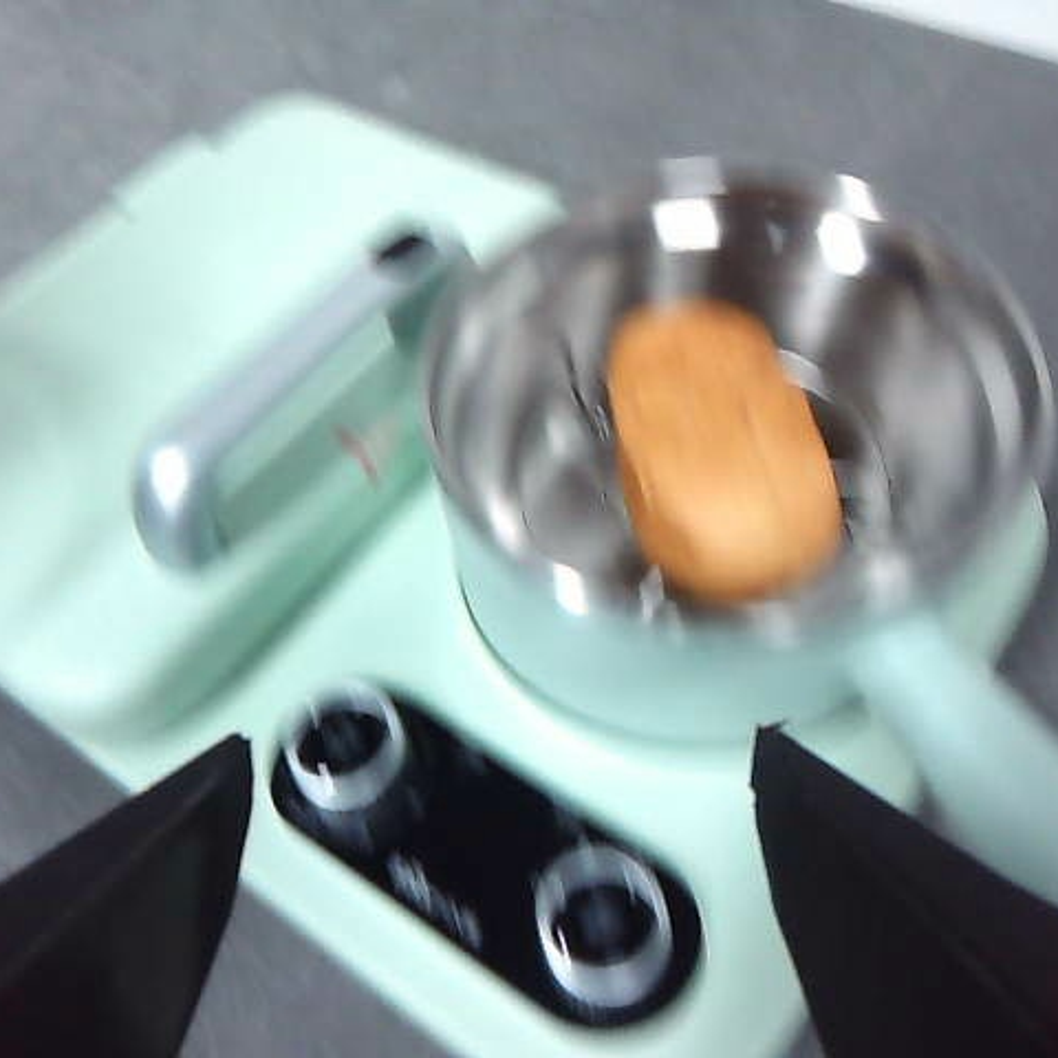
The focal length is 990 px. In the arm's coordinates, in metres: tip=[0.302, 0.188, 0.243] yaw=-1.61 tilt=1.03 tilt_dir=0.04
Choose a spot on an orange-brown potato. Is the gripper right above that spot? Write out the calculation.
Orange-brown potato: pixel (726, 461)
Going straight down, the gripper lands at: (580, 1034)
Offset right in the picture ≈ 0.045 m
Offset up in the picture ≈ 0.109 m
Picture right, in the arm's axes = (cos(yaw), sin(yaw)) = (cos(-1.61), sin(-1.61)) = (-0.039, -0.999)
Picture up, in the arm's axes = (-sin(yaw), cos(yaw)) = (0.999, -0.039)
Move = offset right * picture right + offset up * picture up = 0.045 * (-0.039, -0.999) + 0.109 * (0.999, -0.039) = (0.107, -0.049) m
Goal = tip + move = (0.302, 0.188) + (0.107, -0.049) = (0.409, 0.139) m
Length of the move = sqrt(0.107^2 + (-0.049)^2) = 0.118 m
Lined up (within 0.02 m)? 0.118 >= 0.02, so no
